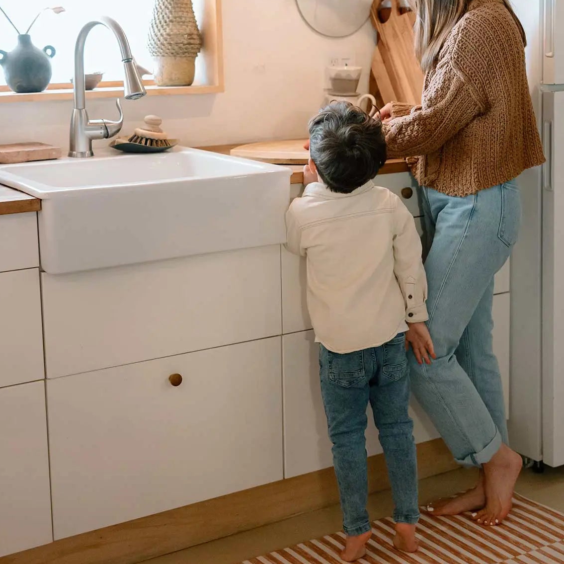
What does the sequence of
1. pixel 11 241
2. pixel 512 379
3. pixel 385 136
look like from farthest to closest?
pixel 512 379
pixel 385 136
pixel 11 241

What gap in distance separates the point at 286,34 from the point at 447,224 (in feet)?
2.92

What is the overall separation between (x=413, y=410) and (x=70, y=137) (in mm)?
1130

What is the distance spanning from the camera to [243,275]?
84.6 inches

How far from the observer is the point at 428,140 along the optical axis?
2.14 meters

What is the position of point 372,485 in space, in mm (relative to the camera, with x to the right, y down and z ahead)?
(244, 546, 2552)

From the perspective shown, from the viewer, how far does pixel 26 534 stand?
1.99 meters

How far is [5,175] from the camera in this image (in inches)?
81.4

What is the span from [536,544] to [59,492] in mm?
1109

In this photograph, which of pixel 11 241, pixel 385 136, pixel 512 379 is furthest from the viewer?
pixel 512 379

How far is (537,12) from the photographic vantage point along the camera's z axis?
7.68ft

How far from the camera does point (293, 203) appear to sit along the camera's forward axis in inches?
83.2

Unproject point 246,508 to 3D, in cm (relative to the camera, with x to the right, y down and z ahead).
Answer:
(-9, 55, 233)

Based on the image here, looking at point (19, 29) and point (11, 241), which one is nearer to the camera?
point (11, 241)

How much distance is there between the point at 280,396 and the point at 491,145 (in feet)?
2.51

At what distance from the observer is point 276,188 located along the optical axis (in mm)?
2100

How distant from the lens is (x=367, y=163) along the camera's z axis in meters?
2.00

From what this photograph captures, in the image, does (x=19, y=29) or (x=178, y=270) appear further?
(x=19, y=29)

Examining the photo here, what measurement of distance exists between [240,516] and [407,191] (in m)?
0.90

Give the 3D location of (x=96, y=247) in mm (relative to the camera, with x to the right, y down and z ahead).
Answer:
(-365, -69, 1891)

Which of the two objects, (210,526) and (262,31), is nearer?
(210,526)

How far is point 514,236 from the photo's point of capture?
2.25m

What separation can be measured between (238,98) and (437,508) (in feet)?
4.14
